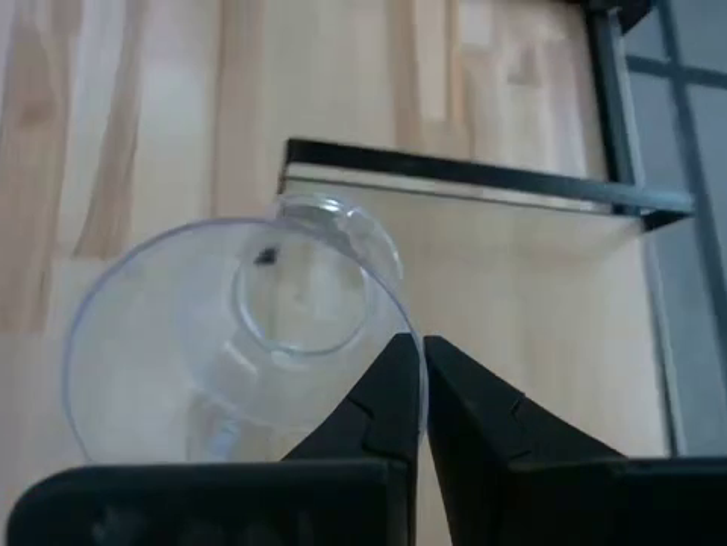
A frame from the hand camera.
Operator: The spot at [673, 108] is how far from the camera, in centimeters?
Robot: approximately 168.6 centimeters
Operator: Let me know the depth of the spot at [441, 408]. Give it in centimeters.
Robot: approximately 8.8 centimeters
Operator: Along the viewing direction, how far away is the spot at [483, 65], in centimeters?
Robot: approximately 45.0 centimeters
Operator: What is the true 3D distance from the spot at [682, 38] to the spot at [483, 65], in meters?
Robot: approximately 1.851 meters
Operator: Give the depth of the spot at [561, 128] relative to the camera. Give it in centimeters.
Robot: approximately 45.5 centimeters
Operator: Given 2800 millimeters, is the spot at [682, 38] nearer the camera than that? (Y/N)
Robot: Y
